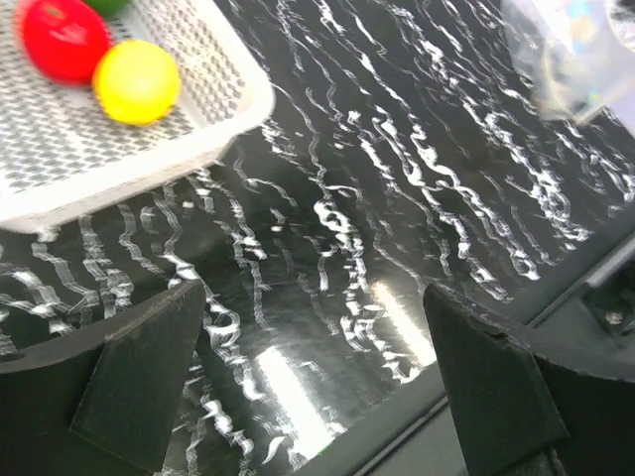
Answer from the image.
I want the one farther from the camera, the spot at pixel 350,437 or the spot at pixel 527,301. -> The spot at pixel 527,301
I want the one farther from the camera, the spot at pixel 273,330 or the spot at pixel 575,185. -> The spot at pixel 575,185
I want the one farther from the camera, the spot at pixel 340,152 or the spot at pixel 578,144. -> The spot at pixel 578,144
So how far is the spot at pixel 575,185 from the spot at pixel 273,330? -> 48.1 cm
Camera distance of the spot at pixel 438,310? -> 13.2 cm
